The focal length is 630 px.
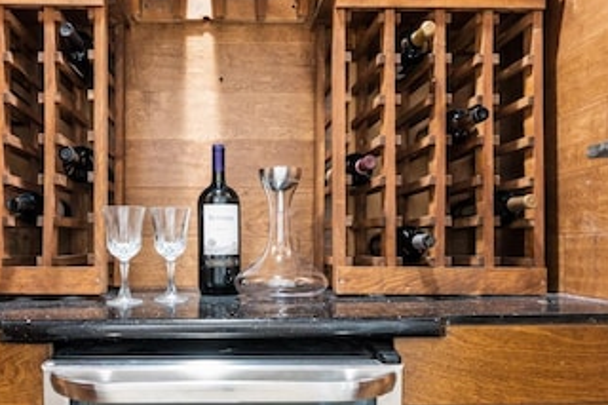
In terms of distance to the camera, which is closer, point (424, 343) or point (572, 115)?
point (424, 343)

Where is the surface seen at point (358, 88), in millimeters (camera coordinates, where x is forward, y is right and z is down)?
(1496, 117, -253)

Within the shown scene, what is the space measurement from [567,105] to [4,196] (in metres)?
1.12

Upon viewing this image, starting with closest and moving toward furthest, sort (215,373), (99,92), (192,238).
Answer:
1. (215,373)
2. (99,92)
3. (192,238)

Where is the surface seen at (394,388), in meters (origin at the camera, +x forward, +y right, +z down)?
(0.89, 0.13, 0.26)

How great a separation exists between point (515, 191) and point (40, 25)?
42.0 inches

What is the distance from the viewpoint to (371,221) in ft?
4.54

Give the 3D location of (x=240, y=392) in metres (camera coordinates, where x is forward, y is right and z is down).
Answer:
(0.83, -0.09, 0.26)

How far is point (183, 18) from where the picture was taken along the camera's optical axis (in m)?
1.52

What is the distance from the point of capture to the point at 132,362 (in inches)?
33.3

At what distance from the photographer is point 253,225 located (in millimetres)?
1510

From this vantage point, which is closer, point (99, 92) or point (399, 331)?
point (399, 331)

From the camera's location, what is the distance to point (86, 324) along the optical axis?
2.85 feet

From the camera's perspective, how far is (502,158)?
1470 mm

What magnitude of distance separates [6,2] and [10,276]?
0.52 metres

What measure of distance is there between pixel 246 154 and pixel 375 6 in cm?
43

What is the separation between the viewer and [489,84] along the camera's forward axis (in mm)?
1312

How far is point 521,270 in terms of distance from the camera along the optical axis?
128 cm

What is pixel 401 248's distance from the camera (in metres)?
1.36

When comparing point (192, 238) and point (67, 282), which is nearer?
point (67, 282)

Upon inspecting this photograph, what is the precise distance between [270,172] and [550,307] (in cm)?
58

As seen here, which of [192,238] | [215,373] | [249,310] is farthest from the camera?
[192,238]

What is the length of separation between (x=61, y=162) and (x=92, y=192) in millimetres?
91
